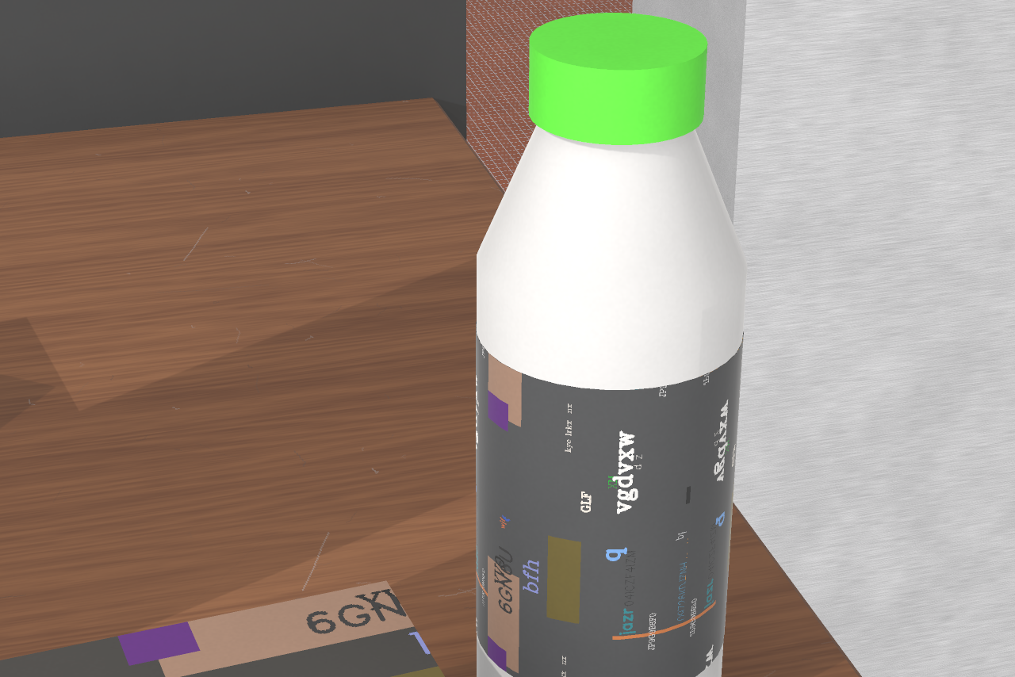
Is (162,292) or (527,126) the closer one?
(162,292)

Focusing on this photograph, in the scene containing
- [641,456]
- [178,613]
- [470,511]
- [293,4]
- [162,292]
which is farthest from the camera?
[293,4]

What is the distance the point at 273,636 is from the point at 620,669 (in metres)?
0.06

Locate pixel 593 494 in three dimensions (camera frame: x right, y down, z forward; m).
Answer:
(0.015, 0.027, 0.364)

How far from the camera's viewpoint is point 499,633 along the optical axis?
389mm

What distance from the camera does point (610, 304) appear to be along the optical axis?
349mm

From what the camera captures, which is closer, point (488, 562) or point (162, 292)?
point (488, 562)

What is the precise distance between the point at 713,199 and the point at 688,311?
21 millimetres

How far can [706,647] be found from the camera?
0.39 m

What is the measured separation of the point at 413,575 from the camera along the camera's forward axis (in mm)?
447

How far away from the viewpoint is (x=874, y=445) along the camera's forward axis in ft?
4.87

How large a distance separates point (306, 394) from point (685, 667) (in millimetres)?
164

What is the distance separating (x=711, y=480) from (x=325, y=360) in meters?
0.18

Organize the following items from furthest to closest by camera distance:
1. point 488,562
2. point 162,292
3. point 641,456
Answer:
point 162,292
point 488,562
point 641,456

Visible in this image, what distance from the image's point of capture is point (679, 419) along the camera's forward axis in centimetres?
36.0

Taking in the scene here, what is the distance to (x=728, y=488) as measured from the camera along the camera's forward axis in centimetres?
38.0

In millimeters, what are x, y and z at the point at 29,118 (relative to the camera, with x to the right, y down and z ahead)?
(-154, -71, 675)

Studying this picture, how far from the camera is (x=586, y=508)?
1.200ft

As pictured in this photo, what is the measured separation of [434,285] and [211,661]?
0.745 ft

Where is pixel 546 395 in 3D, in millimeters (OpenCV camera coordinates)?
(7, 10, 358)

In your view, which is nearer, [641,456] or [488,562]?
[641,456]

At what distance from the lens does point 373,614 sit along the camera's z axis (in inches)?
14.83
